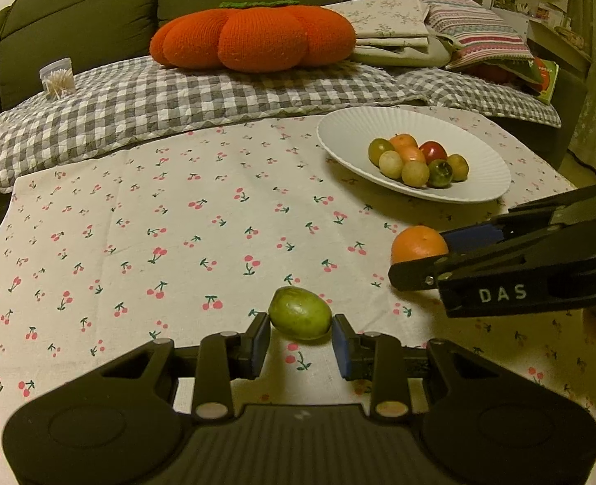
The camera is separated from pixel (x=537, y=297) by 8.5 cm.
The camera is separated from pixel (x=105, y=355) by 15.8 cm.
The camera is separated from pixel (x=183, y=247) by 23.0 cm.
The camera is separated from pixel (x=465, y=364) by 7.6 cm.
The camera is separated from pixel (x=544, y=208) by 14.9 cm.
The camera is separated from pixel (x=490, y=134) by 41.9 cm.
